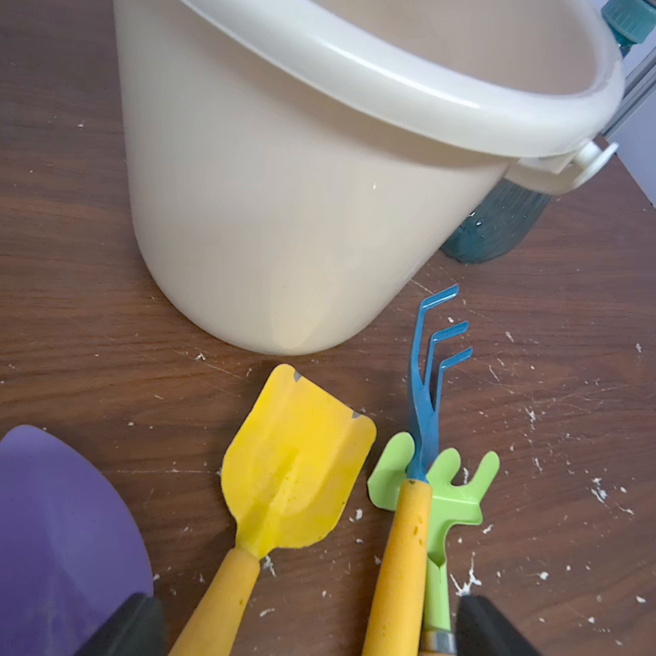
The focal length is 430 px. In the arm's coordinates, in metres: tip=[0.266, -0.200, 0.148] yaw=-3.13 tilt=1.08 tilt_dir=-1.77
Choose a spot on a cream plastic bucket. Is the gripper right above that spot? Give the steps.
Cream plastic bucket: at (349, 76)
Spot straight below the gripper: (212, 623)
Error right in the image ~ -0.007 m (as if seen from straight overhead; perspective puts the point's pixel right of the landing spot)
Error up in the image ~ 0.102 m
Image right, in the arm's axes = (cos(yaw), sin(yaw)) = (cos(-3.13), sin(-3.13)) = (-1.000, -0.012)
Image up, in the arm's axes = (-sin(yaw), cos(yaw)) = (0.012, -1.000)
Move = error right * image right + error up * image up = -0.007 * (-1.000, -0.012) + 0.102 * (0.012, -1.000) = (0.008, -0.102) m
Goal = tip + move = (0.266, -0.200) + (0.008, -0.102) = (0.274, -0.302) m
Distance to move = sqrt(0.008**2 + (-0.102)**2) = 0.102 m
Lined up (within 0.02 m)? 0.102 >= 0.02, so no
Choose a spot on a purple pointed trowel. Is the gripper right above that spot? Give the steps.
Purple pointed trowel: at (51, 556)
Spot straight below the gripper: (212, 623)
Error right in the image ~ -0.068 m
Error up in the image ~ 0.024 m
Image right, in the arm's axes = (cos(yaw), sin(yaw)) = (cos(-3.13), sin(-3.13)) = (-1.000, -0.012)
Image up, in the arm's axes = (-sin(yaw), cos(yaw)) = (0.012, -1.000)
Move = error right * image right + error up * image up = -0.068 * (-1.000, -0.012) + 0.024 * (0.012, -1.000) = (0.068, -0.023) m
Goal = tip + move = (0.266, -0.200) + (0.068, -0.023) = (0.334, -0.223) m
Distance to move = sqrt(0.068**2 + (-0.023)**2) = 0.072 m
Lined up (within 0.02 m)? 0.072 >= 0.02, so no
